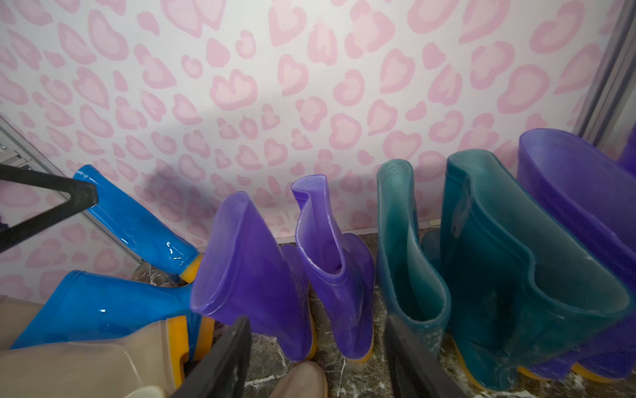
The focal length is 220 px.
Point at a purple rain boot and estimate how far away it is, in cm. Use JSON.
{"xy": [336, 279], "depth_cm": 18.6}
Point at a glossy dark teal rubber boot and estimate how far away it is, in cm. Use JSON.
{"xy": [535, 293], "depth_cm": 13.6}
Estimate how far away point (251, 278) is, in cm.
25.0
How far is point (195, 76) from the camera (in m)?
0.43
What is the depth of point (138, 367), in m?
0.33
